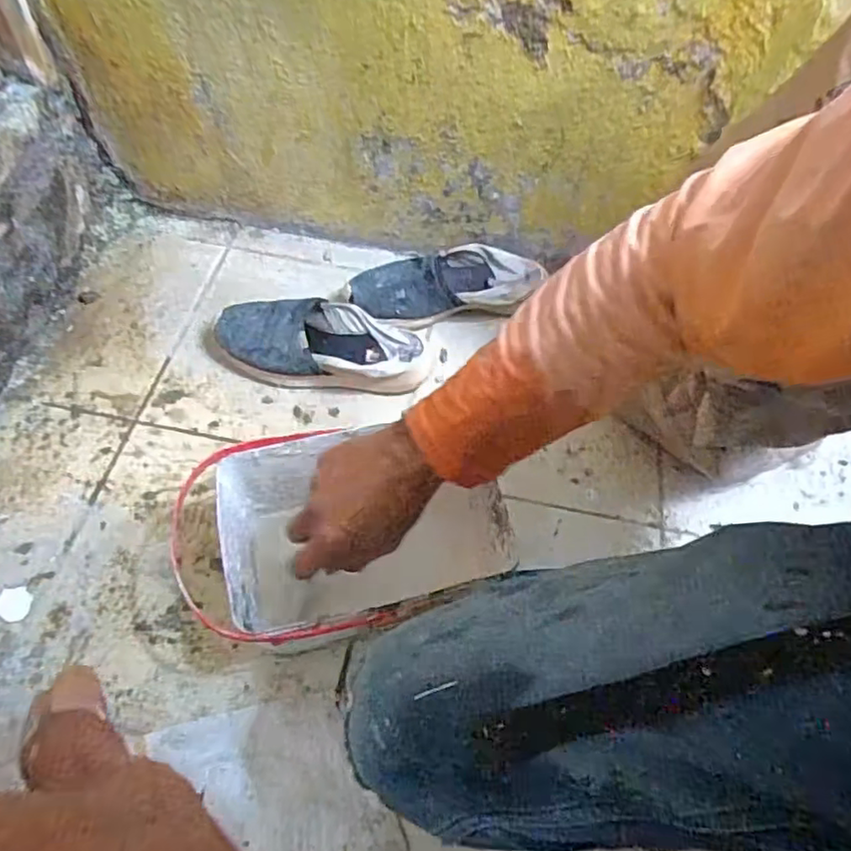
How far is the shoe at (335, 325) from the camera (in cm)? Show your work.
Opposite edges: (220, 347), (413, 332)
True size across the line of sight ≈ 23.4 cm
Size in pixels = √((413 - 220)² + (347 - 332)²) = 194 px
Focal length ≈ 640 px
Distance from the camera = focal length × true size / size in pixels = 640 × 23.4 / 194 = 77.2 cm
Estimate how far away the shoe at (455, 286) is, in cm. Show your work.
Opposite edges: (337, 299), (543, 267)
True size across the line of sight ≈ 27.3 cm
Size in pixels = √((543 - 337)² + (299 - 267)²) = 208 px
Distance from the camera = focal length × true size / size in pixels = 640 × 27.3 / 208 = 84.0 cm
